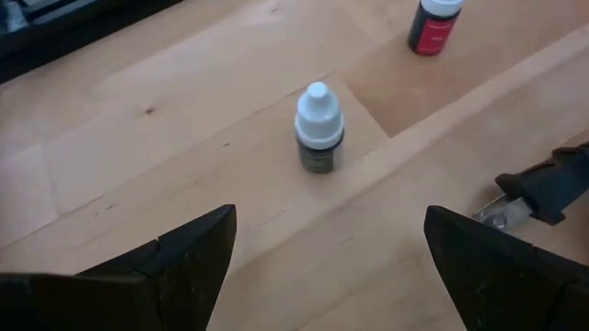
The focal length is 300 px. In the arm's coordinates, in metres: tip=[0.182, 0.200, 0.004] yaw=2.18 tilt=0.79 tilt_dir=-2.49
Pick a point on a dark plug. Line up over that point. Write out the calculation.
Dark plug: pixel (527, 188)
Spot straight below the gripper: (324, 227)
Error right in the image ≈ 0.068 m
Error up in the image ≈ 0.008 m
Image right, in the arm's axes = (cos(yaw), sin(yaw)) = (cos(2.18), sin(2.18)) = (-0.572, 0.820)
Image up, in the arm's axes = (-sin(yaw), cos(yaw)) = (-0.820, -0.572)
Move = error right × image right + error up × image up = 0.068 × (-0.572, 0.820) + 0.008 × (-0.820, -0.572) = (-0.045, 0.051) m
Target = tip + move = (0.182, 0.200) + (-0.045, 0.051) = (0.137, 0.251) m
Length of the move = √((-0.045)² + 0.051²) = 0.068 m
Lined up already (within 0.02 m)? 0.068 ≥ 0.02, so no
